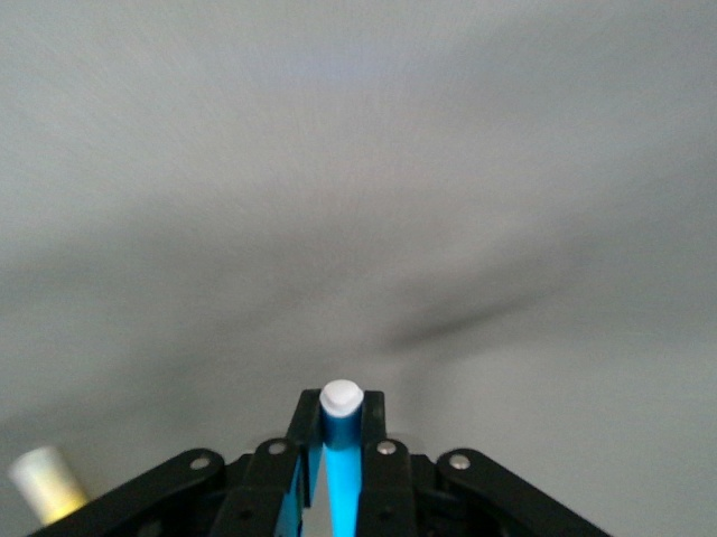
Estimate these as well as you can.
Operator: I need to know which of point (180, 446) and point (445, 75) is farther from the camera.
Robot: Point (180, 446)
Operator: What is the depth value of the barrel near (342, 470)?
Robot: 15.3 centimetres
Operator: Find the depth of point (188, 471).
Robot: 10.7 centimetres
